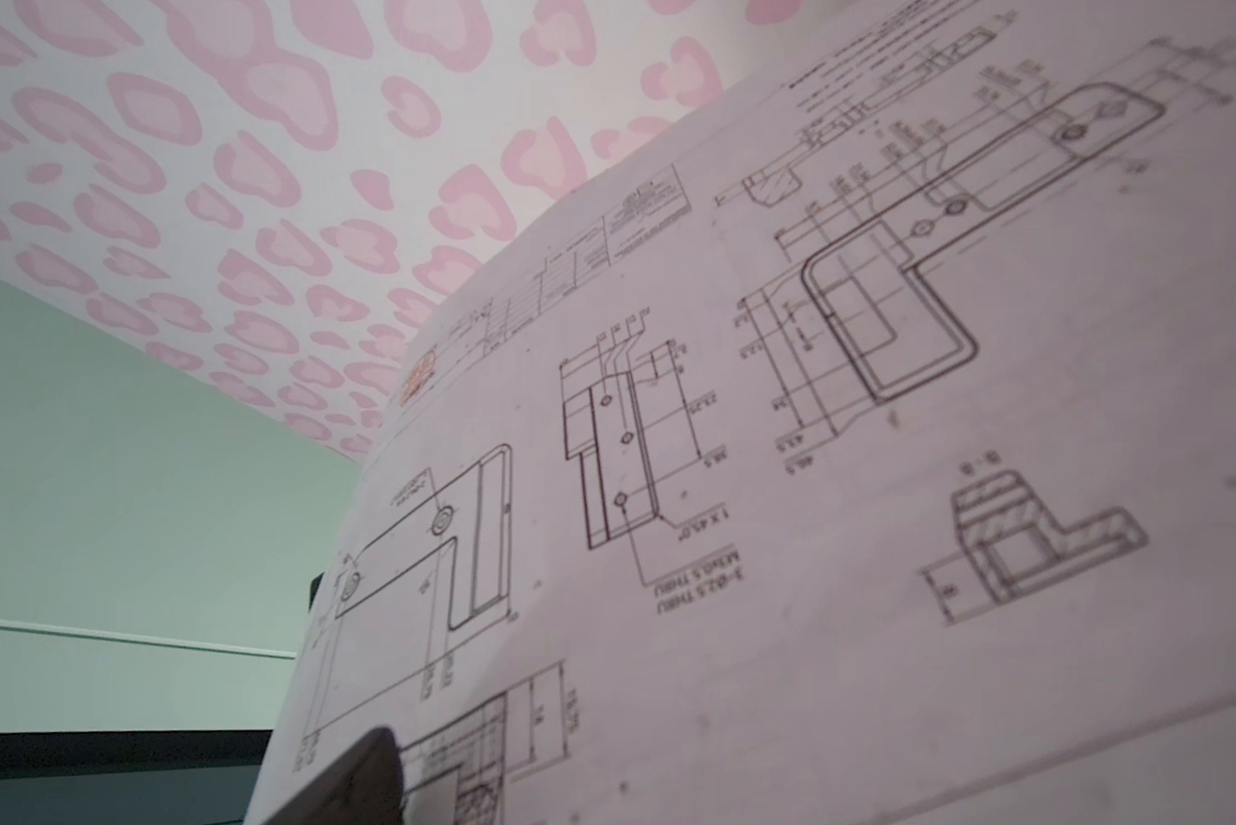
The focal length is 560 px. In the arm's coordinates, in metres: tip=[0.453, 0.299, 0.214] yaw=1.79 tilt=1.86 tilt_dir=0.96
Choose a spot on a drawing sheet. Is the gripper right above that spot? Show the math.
Drawing sheet: pixel (903, 572)
Where the gripper would land: (666, 757)
Gap right in the image ≈ -0.011 m (as if seen from straight overhead; perspective puts the point's pixel right of the landing spot)
Gap up in the image ≈ -0.026 m (as if seen from straight overhead; perspective puts the point's pixel above the landing spot)
Image right, in the arm's axes = (cos(yaw), sin(yaw)) = (cos(1.79), sin(1.79)) = (-0.217, 0.976)
Image up, in the arm's axes = (-sin(yaw), cos(yaw)) = (-0.976, -0.217)
Move = gap right × image right + gap up × image up = -0.011 × (-0.217, 0.976) + (-0.026) × (-0.976, -0.217) = (0.028, -0.005) m
Goal = tip + move = (0.453, 0.299) + (0.028, -0.005) = (0.481, 0.294) m
Length of the move = √(0.028² + (-0.005)²) = 0.028 m
Lined up (within 0.02 m)? 0.028 ≥ 0.02, so no
